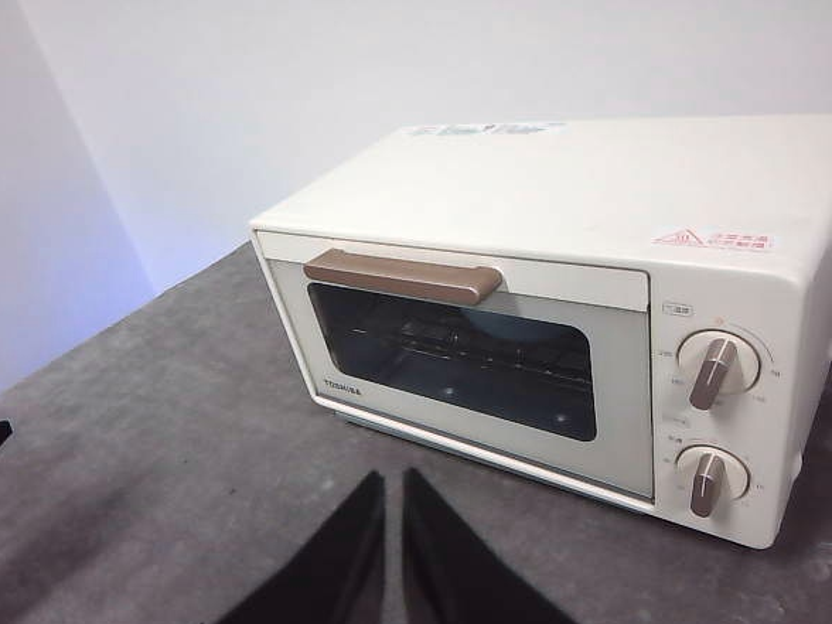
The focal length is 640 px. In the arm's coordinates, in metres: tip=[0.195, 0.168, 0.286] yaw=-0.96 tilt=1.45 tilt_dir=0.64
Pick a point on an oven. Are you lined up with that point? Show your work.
Oven: at (549, 324)
Spot straight below the gripper: below the picture
Offset right in the picture ≈ 0.066 m
Offset up in the picture ≈ 0.225 m
Picture right, in the arm's axes = (cos(yaw), sin(yaw)) = (cos(-0.96), sin(-0.96)) = (0.574, -0.819)
Picture up, in the arm's axes = (-sin(yaw), cos(yaw)) = (0.819, 0.574)
Move = offset right * picture right + offset up * picture up = 0.066 * (0.574, -0.819) + 0.225 * (0.819, 0.574) = (0.222, 0.075) m
Target = tip + move = (0.195, 0.168) + (0.222, 0.075) = (0.417, 0.243) m
Distance to move = sqrt(0.222^2 + 0.075^2) = 0.234 m
Lined up (within 0.02 m)? 0.234 >= 0.02, so no
